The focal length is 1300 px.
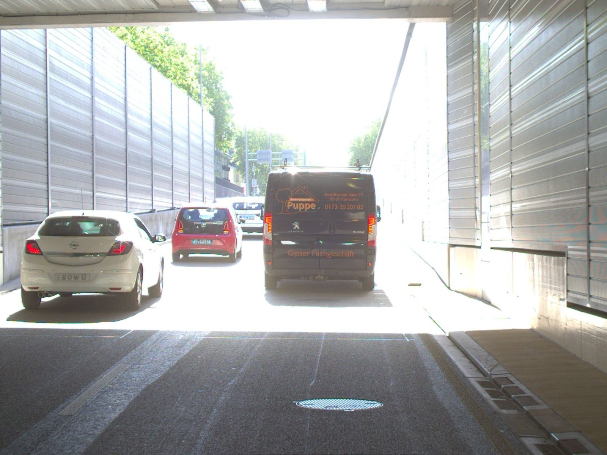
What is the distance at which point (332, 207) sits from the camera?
2250 centimetres

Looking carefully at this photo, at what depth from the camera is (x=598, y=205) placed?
1217 cm

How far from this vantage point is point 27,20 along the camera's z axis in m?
23.2

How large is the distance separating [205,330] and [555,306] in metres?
4.29

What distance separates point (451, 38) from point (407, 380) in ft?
46.9

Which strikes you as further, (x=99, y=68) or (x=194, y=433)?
(x=99, y=68)

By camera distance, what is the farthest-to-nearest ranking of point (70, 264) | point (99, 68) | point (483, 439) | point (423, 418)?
point (99, 68)
point (70, 264)
point (423, 418)
point (483, 439)

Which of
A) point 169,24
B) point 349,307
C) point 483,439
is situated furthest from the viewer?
point 169,24

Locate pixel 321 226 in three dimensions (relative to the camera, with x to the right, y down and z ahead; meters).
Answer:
(0.31, -0.02, 22.54)

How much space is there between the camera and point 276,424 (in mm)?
9379

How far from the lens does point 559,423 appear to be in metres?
9.32

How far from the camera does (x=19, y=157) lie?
999 inches

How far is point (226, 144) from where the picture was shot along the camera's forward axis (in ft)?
209

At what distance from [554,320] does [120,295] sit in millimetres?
6413

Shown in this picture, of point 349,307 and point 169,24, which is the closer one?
point 349,307

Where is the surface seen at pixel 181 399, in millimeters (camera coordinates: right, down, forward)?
(-973, 1361, 10367)

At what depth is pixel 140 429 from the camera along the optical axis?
891 centimetres

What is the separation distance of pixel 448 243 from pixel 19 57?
9286 mm

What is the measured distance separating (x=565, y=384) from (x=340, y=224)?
11469mm

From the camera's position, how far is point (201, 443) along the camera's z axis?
27.6 ft

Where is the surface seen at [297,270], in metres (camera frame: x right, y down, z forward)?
(-0.10, 0.75, 22.54)

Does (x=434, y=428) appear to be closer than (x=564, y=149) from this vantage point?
Yes

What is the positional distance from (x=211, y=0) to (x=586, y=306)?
1060cm
